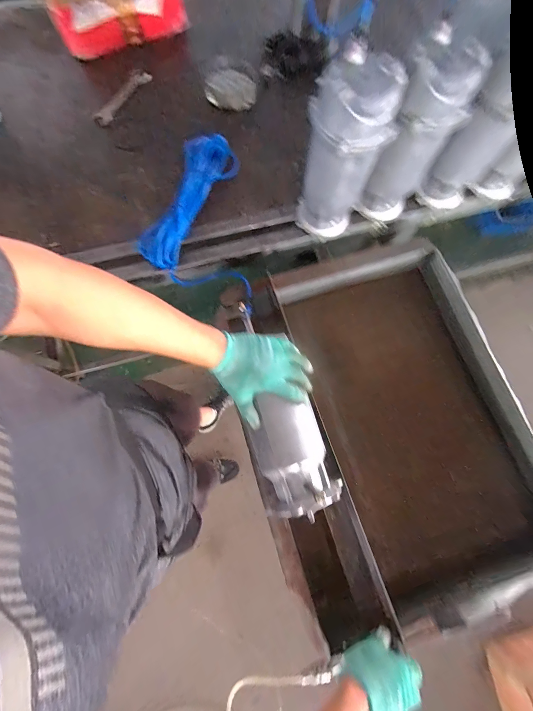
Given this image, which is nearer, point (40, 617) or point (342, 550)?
point (40, 617)

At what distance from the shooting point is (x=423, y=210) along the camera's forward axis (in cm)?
74.7

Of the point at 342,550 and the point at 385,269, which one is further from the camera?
the point at 385,269

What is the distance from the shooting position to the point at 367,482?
2.534 ft

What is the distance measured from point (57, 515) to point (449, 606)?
2.280 feet

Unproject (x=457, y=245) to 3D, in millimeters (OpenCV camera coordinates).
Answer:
(1052, -603, 1558)

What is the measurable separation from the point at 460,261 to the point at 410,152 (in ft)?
4.076

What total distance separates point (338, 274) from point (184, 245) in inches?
15.03

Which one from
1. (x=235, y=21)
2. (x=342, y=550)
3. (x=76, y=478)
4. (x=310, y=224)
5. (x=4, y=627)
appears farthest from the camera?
(x=235, y=21)

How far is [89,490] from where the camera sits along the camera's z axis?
0.255 meters

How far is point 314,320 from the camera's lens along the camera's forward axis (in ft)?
2.776

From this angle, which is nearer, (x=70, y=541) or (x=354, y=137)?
(x=70, y=541)

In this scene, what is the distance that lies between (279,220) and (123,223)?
0.393 m

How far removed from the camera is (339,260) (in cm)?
69.6

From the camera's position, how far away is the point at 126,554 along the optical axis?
28.3 cm

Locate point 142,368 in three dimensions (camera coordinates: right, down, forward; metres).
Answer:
(-0.603, 0.062, 1.378)

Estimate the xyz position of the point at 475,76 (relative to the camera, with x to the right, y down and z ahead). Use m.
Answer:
(0.334, -0.445, 0.452)

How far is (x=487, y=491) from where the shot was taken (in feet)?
2.144

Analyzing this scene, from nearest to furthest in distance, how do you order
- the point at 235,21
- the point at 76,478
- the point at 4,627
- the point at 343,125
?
the point at 4,627, the point at 76,478, the point at 343,125, the point at 235,21

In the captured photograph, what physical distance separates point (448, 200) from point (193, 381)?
1.202 metres

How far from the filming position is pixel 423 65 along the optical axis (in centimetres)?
44.8

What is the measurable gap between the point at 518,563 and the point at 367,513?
29.0cm

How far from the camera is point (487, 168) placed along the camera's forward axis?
2.156 ft
